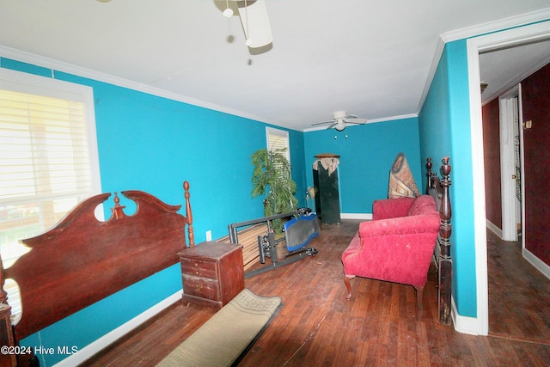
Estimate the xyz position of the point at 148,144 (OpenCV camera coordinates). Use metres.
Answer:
(-1.31, -0.40, 2.48)

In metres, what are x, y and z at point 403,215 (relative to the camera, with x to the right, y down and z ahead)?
(1.84, 0.46, 3.44)

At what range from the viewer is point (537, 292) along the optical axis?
232 centimetres

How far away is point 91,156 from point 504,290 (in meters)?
4.06

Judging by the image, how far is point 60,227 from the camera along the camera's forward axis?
1.69 metres

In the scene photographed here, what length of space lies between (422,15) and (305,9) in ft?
2.60

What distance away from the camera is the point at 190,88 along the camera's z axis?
2.66 m

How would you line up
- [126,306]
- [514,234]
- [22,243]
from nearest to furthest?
[22,243]
[126,306]
[514,234]

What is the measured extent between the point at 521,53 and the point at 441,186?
1485 millimetres

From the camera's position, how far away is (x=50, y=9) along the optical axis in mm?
1279

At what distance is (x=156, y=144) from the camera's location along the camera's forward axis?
2568 millimetres

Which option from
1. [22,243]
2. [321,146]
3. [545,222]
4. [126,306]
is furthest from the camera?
[321,146]

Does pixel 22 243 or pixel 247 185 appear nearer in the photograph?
pixel 22 243

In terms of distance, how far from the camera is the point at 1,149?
1585mm

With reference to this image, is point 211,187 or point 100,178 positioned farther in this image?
point 211,187

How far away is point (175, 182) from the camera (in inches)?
109

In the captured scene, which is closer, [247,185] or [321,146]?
[247,185]

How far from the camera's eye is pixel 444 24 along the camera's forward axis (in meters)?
1.67

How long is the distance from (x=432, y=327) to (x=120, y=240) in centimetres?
271

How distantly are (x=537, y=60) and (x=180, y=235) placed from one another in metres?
4.11

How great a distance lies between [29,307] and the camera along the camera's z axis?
1.52m

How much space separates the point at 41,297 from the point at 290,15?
2.41 metres

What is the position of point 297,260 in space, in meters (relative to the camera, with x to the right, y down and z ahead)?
(0.34, 1.14, 3.55)
